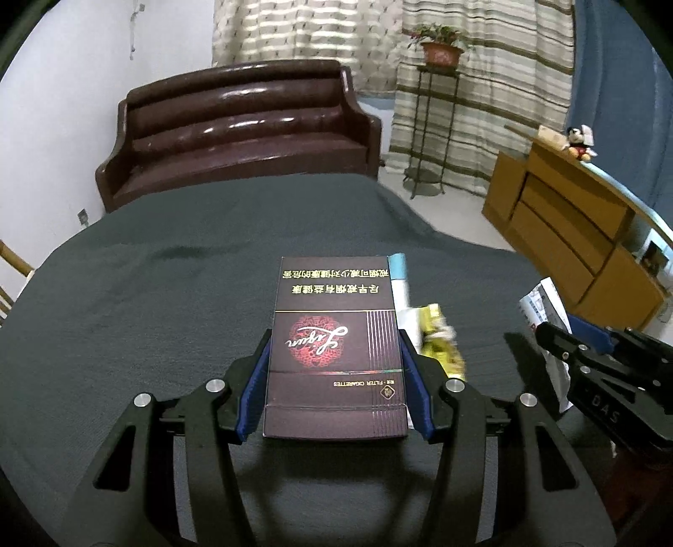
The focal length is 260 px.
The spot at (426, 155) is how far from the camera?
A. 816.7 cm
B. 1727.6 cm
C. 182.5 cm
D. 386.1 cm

C

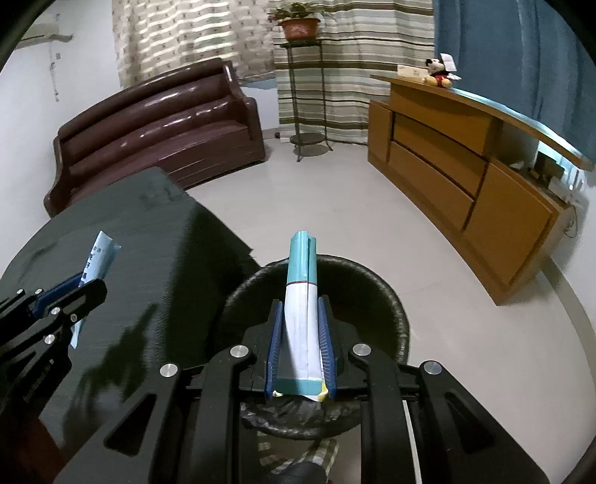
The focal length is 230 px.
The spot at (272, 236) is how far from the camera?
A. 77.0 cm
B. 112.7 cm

B

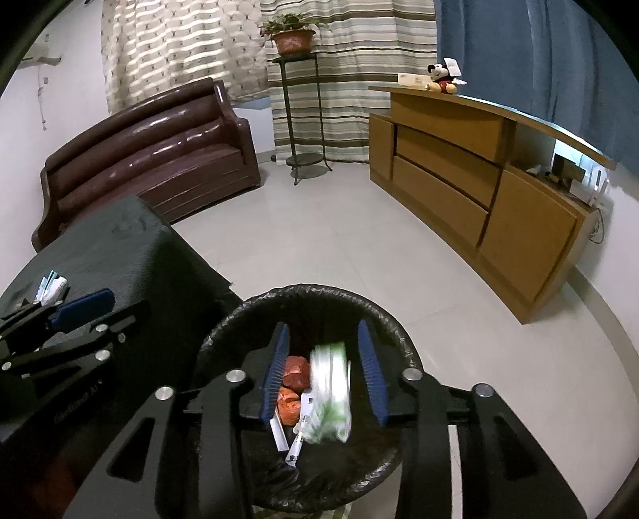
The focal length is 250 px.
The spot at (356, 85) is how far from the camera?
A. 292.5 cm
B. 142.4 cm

B

